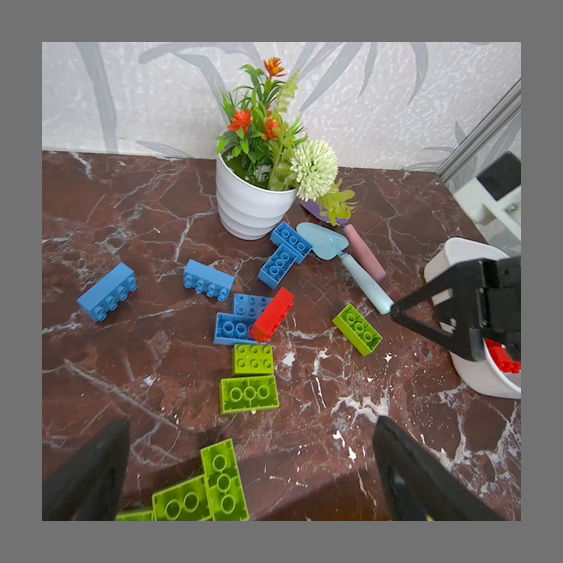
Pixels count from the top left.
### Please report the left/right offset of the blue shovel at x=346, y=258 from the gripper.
About 16.0 centimetres to the right, I think.

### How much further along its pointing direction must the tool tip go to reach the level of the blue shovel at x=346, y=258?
The blue shovel at x=346, y=258 is 34.1 centimetres ahead.

